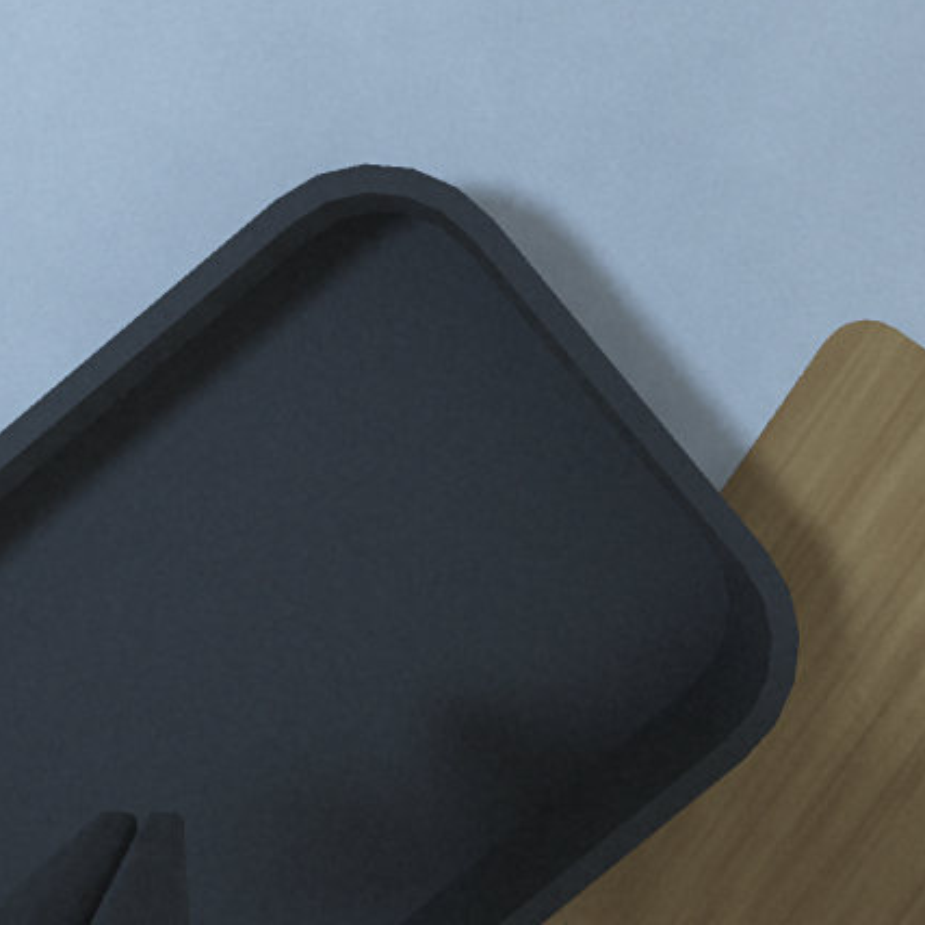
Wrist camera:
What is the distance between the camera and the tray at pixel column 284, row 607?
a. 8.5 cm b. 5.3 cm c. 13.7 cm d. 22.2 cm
d. 22.2 cm
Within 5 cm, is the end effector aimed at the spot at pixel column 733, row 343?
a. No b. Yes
a. No
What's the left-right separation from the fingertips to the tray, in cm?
right 0.7 cm
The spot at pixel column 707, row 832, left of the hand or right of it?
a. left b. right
b. right
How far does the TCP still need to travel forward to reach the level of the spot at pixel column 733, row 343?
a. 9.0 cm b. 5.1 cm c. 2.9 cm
a. 9.0 cm
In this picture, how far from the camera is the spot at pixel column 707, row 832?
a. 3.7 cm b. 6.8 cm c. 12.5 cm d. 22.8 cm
d. 22.8 cm
